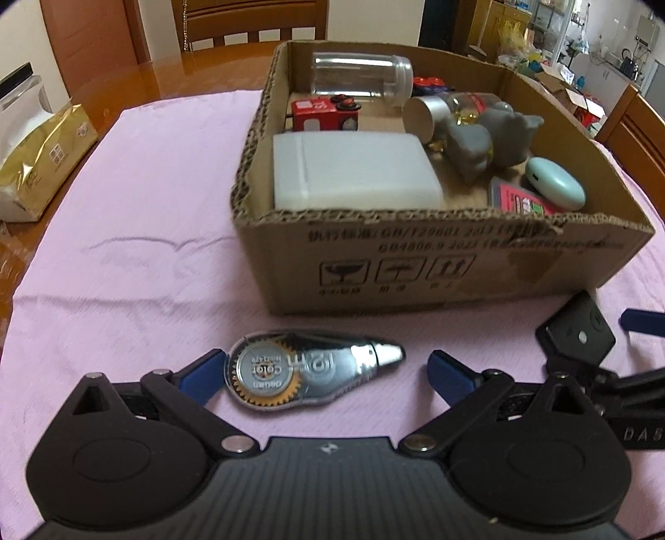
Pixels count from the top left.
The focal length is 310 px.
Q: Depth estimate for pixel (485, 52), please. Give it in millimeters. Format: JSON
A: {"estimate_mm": 2465}
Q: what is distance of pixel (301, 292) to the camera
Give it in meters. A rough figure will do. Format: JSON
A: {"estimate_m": 0.14}
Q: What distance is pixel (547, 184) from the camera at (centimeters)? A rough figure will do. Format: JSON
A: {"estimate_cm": 18}
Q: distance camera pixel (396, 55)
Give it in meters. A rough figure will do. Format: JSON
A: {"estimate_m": 0.24}
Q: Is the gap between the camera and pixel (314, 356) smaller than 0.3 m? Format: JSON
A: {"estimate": true}
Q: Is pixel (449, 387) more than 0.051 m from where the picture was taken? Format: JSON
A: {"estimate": true}
